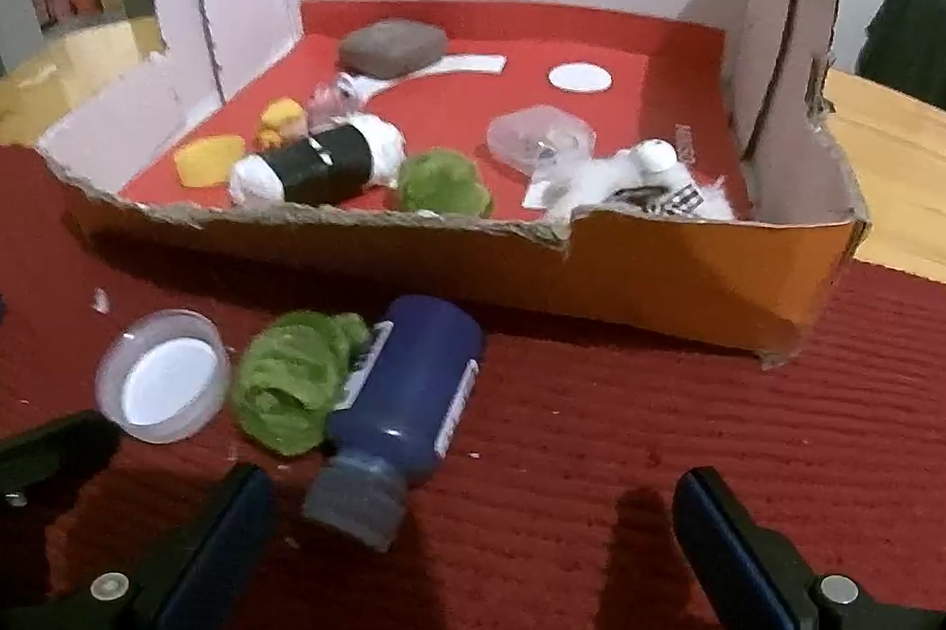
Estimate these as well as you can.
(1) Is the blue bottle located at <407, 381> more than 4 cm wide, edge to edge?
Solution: nope
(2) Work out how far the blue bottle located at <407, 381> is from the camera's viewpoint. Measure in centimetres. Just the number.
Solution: 11.4
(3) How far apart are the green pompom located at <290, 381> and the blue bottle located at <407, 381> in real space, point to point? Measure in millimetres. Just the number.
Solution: 26
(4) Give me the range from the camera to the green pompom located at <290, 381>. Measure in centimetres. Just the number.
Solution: 11.7
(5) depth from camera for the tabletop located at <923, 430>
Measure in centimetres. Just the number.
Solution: 12.2
